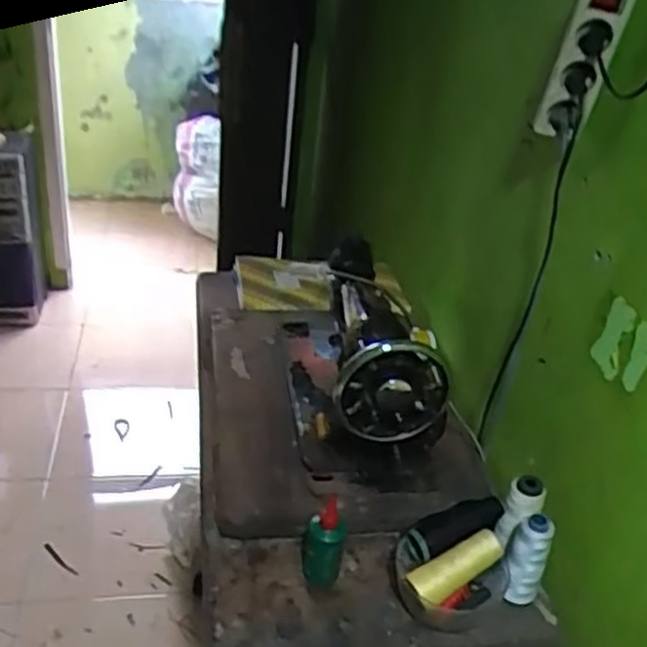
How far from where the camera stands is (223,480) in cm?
94.9

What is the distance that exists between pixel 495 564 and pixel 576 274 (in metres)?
0.348

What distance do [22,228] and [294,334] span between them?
1.391 m

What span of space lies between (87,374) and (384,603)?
1.712 metres

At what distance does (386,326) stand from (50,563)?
3.887 feet

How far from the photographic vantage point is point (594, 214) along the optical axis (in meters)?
0.816

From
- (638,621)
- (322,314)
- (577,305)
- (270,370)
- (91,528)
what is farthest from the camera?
(91,528)

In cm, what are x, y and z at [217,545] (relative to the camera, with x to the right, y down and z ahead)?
(-12.4, 25.8, 85.1)

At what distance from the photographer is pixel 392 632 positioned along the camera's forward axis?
77.8 centimetres

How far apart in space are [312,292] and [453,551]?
65.1 cm

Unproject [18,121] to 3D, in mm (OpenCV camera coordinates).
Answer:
(-884, -583, 2187)

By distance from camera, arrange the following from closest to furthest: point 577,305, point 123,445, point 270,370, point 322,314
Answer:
1. point 577,305
2. point 270,370
3. point 322,314
4. point 123,445

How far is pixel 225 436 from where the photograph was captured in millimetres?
1014

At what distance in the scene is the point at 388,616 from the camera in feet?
2.610

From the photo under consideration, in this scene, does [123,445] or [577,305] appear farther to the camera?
[123,445]

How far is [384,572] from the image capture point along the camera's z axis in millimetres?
852

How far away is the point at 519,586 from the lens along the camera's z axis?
31.62 inches

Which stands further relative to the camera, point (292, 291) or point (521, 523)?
point (292, 291)

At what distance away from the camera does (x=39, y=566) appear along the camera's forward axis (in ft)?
5.526

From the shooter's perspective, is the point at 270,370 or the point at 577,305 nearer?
the point at 577,305

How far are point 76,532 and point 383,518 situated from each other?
1.145 metres

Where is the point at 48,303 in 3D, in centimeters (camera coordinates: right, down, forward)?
(-92.2, -6.7, 250.0)

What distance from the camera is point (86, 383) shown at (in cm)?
229.4
